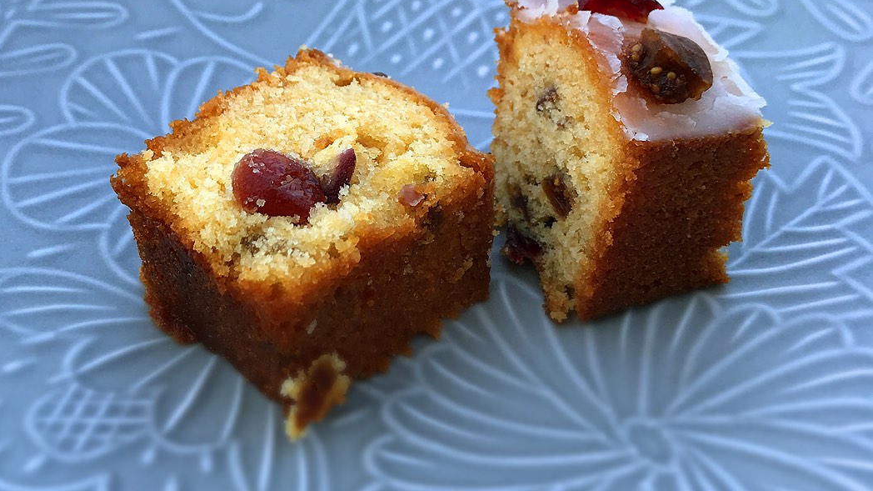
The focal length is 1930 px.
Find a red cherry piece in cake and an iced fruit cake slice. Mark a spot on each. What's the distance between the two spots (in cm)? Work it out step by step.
Red cherry piece in cake: pixel (276, 185), depth ~ 27.3 cm
Iced fruit cake slice: pixel (617, 145), depth ~ 27.6 cm
Offset across the image ~ 4.9 cm
Depth offset = 27.6 - 27.3 = 0.3 cm
Distance = sqrt(offset across the image**2 + depth offset**2) = sqrt(4.9**2 + 0.3**2) = 4.9 cm
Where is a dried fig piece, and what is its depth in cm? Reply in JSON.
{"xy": [667, 66], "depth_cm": 27.4}
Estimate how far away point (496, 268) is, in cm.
29.3
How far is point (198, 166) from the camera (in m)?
0.28
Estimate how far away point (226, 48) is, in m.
0.33
